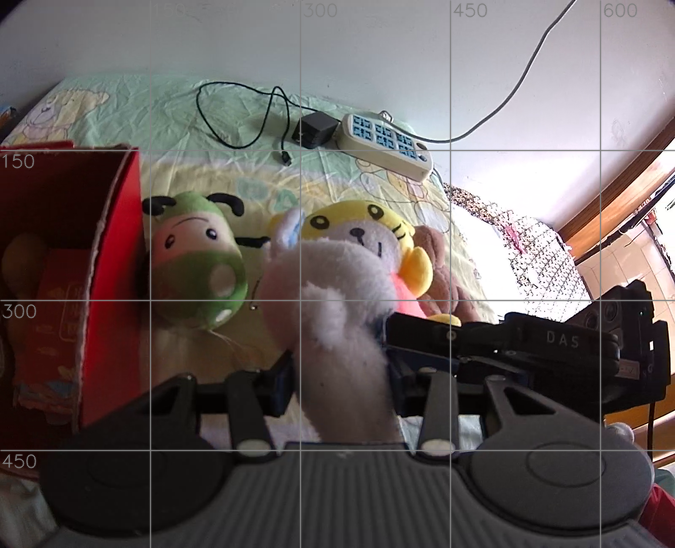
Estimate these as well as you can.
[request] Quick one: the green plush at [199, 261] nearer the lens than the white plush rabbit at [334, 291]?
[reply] Nope
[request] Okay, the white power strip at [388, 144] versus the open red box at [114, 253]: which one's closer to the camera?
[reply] That would be the open red box.
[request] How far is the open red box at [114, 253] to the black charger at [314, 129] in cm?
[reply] ~35.6 cm
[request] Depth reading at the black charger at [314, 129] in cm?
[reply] Approximately 41.7 cm.
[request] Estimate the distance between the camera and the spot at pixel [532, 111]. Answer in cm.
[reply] Maybe 62.8 cm.
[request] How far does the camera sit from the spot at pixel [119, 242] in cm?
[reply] The depth is 14.7 cm.
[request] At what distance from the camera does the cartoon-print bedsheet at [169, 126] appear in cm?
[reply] About 35.3 cm.
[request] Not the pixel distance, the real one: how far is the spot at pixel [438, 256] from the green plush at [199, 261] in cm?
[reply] roughly 24.9 cm
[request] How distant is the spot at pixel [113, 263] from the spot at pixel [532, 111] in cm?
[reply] Around 89.4 cm, point to point.
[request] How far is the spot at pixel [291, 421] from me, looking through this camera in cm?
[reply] Estimated at 23.5 cm.
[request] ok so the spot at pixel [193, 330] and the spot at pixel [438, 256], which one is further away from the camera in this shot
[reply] The spot at pixel [438, 256].
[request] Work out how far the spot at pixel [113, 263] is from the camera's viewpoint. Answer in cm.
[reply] 13.6 cm, roughly.
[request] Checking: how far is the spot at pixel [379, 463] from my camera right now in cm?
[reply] Roughly 5.5 cm from the viewpoint.
